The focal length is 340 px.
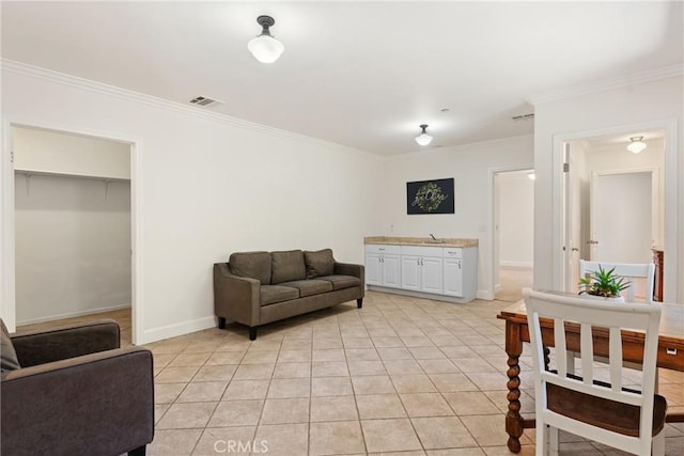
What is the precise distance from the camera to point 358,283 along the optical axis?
4805mm

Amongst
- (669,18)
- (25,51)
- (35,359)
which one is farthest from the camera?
(25,51)

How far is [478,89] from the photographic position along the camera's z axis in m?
3.29

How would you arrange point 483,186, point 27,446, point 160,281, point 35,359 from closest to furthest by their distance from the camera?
point 27,446 < point 35,359 < point 160,281 < point 483,186

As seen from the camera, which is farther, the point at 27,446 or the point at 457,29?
the point at 457,29

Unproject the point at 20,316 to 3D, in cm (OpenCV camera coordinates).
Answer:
(-389, 107, 411)

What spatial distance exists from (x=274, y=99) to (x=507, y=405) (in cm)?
338

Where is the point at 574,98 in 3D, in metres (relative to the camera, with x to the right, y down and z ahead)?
(2.28, -1.27, 3.33)

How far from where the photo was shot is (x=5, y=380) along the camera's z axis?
1.28 meters

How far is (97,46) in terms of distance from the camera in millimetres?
2498

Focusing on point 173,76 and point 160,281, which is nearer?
point 173,76

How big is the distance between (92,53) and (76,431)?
2623 millimetres

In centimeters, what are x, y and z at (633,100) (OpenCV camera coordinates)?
(263, -115, 307)

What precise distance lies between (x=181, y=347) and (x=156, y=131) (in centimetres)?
224

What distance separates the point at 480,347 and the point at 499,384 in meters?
0.81

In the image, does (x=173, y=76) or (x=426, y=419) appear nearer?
(x=426, y=419)

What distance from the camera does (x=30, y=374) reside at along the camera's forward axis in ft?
4.38

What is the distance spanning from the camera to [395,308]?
495cm

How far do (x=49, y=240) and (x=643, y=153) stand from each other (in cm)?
842

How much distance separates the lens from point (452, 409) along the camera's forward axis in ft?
7.28

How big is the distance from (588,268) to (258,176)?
371 centimetres

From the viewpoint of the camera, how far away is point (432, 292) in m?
5.39

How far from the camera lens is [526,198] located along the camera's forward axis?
9.09m
